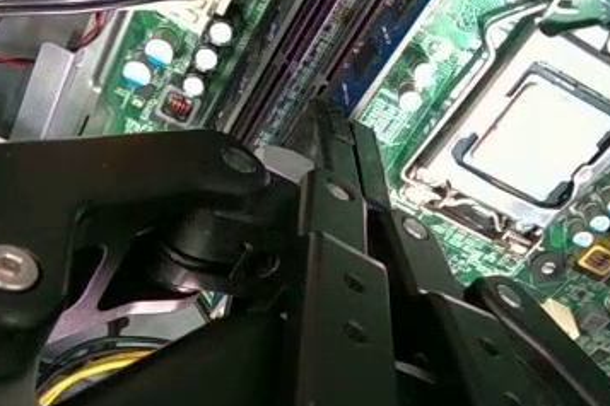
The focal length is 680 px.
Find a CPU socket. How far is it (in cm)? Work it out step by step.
Position in the image: (544, 115)
Opposite edges: (449, 218), (603, 50)
Span in pixels = sqrt((603 - 449)^2 + (218 - 50)^2) = 228 px
Actual span ≈ 6.6 cm
Distance from the camera = focal length * actual span / span in pixels = 680 * 6.6 / 228 = 19.7 cm
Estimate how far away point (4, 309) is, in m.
0.072
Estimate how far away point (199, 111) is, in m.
0.197
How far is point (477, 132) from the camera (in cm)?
19.6
